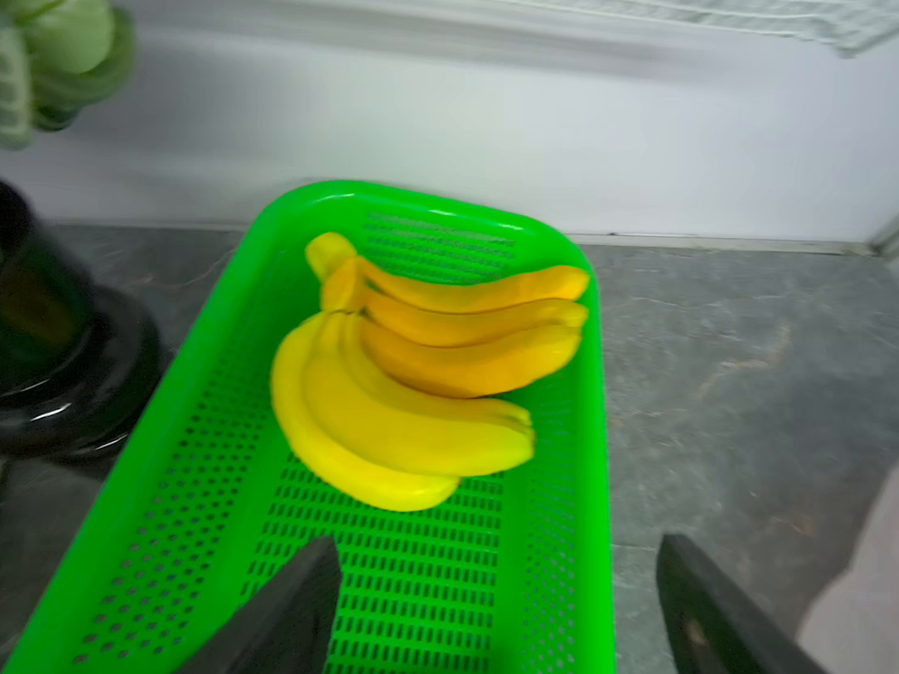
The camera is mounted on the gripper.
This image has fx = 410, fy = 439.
the green basket located at 188,475 left-right offset from the jaws: Left 7.1 inches
the green basket located at 188,475 forward separation from the gripper tips along the gripper's axis: 4.7 inches
